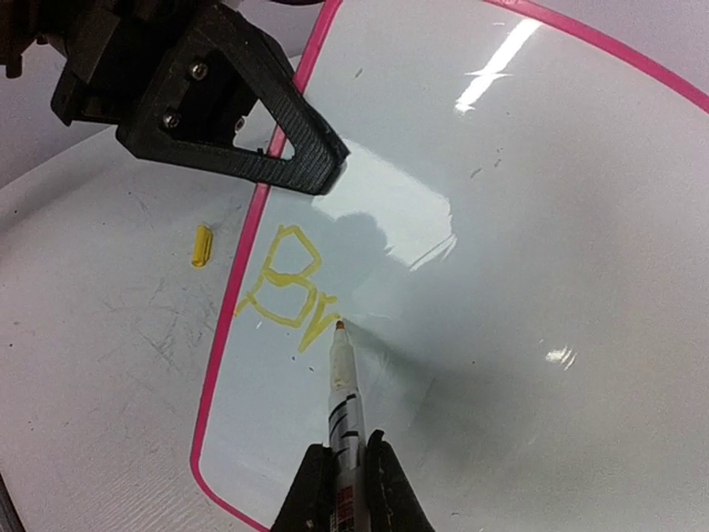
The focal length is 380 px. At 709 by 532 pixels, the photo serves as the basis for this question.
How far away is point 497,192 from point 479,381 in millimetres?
66

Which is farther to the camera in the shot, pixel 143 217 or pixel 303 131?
pixel 143 217

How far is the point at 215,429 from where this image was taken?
17.4 centimetres

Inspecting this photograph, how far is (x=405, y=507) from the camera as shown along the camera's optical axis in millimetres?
62

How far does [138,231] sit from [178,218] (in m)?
0.04

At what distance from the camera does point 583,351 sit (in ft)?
0.38

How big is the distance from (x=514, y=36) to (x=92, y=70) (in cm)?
14.3

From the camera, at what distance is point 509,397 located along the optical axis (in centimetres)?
12.5

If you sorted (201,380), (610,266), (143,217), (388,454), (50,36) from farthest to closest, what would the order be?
1. (143,217)
2. (201,380)
3. (50,36)
4. (610,266)
5. (388,454)

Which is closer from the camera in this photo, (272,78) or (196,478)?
(272,78)

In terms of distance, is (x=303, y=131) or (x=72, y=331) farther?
(x=72, y=331)

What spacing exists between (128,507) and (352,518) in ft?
0.74

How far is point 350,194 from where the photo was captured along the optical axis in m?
0.13

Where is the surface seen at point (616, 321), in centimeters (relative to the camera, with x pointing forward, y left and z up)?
(10.9, -9.0, -1.9)

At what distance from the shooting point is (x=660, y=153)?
94mm

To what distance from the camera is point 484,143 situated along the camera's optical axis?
0.374 ft

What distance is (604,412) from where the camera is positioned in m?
0.11

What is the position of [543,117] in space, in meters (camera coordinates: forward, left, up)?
(0.106, -0.060, 0.047)

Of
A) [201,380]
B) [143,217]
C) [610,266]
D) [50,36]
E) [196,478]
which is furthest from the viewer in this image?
[143,217]

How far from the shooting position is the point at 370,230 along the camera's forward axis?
131 mm

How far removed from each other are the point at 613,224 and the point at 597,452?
87 millimetres

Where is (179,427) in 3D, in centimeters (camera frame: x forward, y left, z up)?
(23.6, 12.5, -11.5)

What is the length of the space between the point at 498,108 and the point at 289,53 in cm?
68.6
